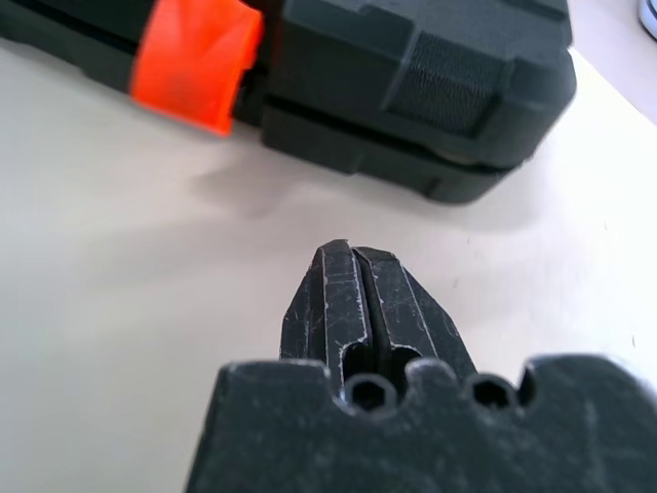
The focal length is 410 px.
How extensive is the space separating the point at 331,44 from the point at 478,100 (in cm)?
5.1

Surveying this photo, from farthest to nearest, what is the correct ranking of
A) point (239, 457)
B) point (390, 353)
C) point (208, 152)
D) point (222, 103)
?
point (208, 152) > point (222, 103) > point (390, 353) > point (239, 457)

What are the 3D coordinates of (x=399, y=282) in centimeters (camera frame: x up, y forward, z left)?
(-0.7, 7.6, -1.4)

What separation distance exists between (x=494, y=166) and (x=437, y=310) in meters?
0.104

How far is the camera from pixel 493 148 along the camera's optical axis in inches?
5.71

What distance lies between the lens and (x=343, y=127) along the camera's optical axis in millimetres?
146

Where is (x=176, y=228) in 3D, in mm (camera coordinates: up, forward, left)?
(5, 133, 49)

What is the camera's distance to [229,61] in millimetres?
118

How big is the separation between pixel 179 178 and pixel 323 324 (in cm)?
9.9

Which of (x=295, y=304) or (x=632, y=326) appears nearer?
(x=295, y=304)

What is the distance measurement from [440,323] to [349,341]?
0.67 inches

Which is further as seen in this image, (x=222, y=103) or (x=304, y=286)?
(x=222, y=103)

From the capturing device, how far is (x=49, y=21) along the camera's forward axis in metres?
0.145

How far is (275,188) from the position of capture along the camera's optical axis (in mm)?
152

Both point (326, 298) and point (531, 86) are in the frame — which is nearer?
point (326, 298)

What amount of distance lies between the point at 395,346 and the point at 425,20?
111 mm

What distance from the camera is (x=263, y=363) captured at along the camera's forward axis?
0.173ft

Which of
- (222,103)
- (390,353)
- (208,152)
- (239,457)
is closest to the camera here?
(239,457)

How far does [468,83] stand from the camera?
0.421 ft

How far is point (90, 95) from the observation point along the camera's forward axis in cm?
15.4

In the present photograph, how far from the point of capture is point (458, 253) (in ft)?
0.525

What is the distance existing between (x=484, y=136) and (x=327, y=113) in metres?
0.055

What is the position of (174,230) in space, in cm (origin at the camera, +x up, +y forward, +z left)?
(0.4, 13.3, 5.0)
